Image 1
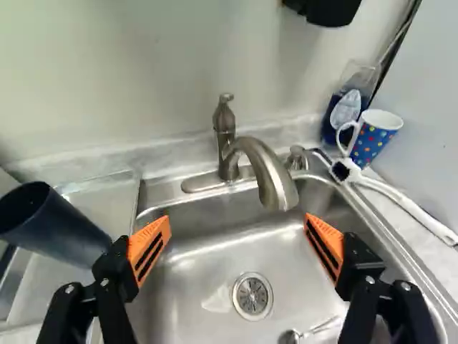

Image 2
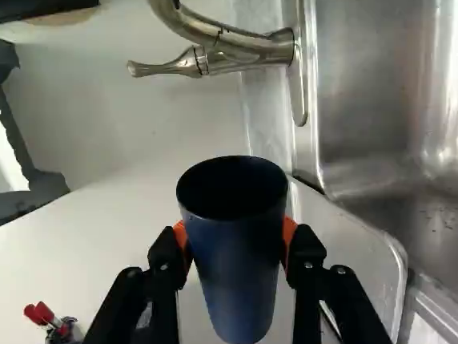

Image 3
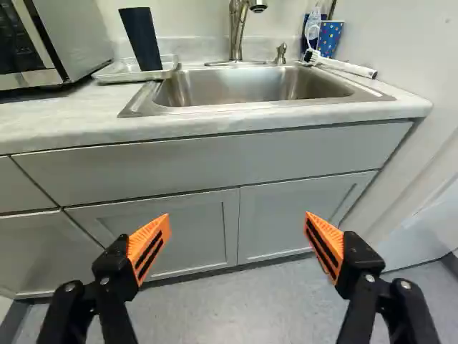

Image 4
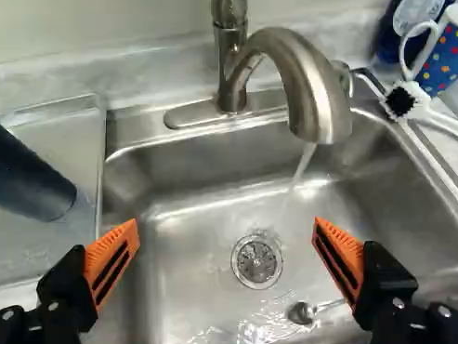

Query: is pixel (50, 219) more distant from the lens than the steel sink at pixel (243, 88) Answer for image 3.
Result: No
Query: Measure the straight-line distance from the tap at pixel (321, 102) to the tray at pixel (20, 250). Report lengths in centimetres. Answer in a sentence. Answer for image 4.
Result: A string stretched from the tap at pixel (321, 102) to the tray at pixel (20, 250) would measure 42.3cm.
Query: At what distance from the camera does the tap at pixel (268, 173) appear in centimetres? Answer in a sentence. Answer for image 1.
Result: By my estimate, the tap at pixel (268, 173) is 22.1cm from the camera.
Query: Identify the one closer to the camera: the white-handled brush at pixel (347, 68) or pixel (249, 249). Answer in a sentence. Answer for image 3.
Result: Between the white-handled brush at pixel (347, 68) and pixel (249, 249), the one closer to the camera is the white-handled brush at pixel (347, 68).
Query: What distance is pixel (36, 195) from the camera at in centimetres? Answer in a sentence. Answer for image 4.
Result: Seen from the camera, pixel (36, 195) lies at a depth of 27.5cm.
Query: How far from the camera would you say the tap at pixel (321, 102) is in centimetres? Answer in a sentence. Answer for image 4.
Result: Seen from the camera, the tap at pixel (321, 102) lies at a depth of 17.6cm.
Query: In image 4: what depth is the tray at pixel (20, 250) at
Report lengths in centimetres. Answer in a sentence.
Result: Along the camera's viewing axis, the tray at pixel (20, 250) is 30.2cm out.
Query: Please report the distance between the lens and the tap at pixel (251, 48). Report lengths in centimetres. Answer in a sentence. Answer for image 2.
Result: In camera coordinates, the tap at pixel (251, 48) has a depth of 29.8cm.
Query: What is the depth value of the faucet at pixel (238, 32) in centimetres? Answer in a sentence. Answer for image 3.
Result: The range from the camera to the faucet at pixel (238, 32) is 62.4cm.
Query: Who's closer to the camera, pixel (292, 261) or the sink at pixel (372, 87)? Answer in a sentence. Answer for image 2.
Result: For pixel (292, 261) versus the sink at pixel (372, 87), closer to the camera is pixel (292, 261).
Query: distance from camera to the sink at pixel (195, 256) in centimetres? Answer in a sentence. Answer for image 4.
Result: Relative to the camera, the sink at pixel (195, 256) sits at a depth of 50.7cm.
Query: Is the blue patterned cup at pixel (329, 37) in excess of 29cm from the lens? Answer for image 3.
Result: Yes
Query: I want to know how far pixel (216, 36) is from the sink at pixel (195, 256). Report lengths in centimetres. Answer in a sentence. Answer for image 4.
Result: The vector from pixel (216, 36) to the sink at pixel (195, 256) has a length of 43.4cm.
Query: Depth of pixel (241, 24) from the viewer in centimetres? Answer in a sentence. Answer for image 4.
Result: Relative to the camera, pixel (241, 24) sits at a depth of 28.8cm.
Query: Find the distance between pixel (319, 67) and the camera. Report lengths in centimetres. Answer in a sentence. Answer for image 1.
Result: The scene depth at pixel (319, 67) is 43.1cm.
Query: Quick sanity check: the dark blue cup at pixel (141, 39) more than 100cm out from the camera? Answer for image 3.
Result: No
